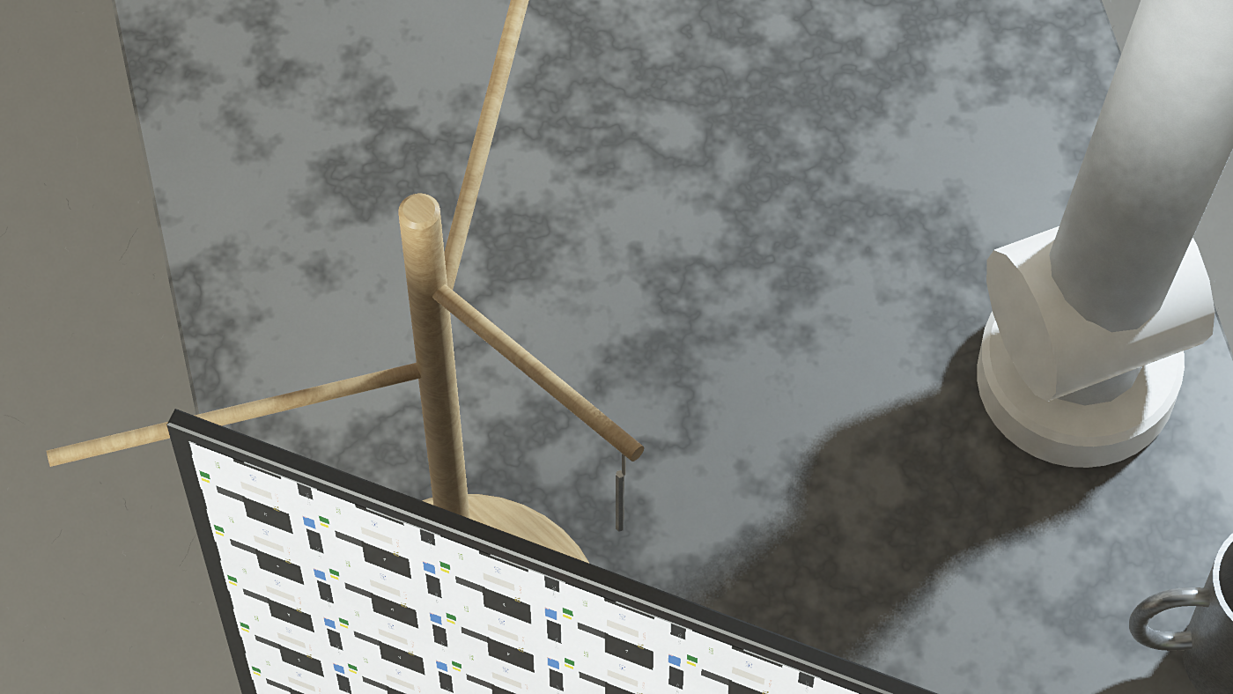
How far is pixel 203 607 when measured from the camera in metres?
2.631

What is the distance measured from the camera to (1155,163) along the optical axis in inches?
60.85

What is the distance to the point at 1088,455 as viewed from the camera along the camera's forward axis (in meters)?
1.810

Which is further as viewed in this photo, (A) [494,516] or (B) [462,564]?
(A) [494,516]

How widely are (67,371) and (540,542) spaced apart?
40.56 inches

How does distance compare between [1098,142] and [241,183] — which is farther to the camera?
[241,183]

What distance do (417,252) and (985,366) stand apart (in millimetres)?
524

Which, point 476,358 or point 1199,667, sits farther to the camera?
point 476,358

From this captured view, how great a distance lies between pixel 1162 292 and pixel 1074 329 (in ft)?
0.165

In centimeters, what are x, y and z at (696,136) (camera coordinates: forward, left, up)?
(192.7, -4.7, 12.5)

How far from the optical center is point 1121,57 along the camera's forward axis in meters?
1.525

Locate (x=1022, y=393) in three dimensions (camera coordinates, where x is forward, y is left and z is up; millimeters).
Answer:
(1810, -225, -26)

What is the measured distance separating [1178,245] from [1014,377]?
199 millimetres

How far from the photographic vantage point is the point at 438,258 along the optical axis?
1.398 meters

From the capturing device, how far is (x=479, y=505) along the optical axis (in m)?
1.802

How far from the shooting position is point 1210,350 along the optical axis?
1861mm

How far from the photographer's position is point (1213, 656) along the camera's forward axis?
1.721 meters
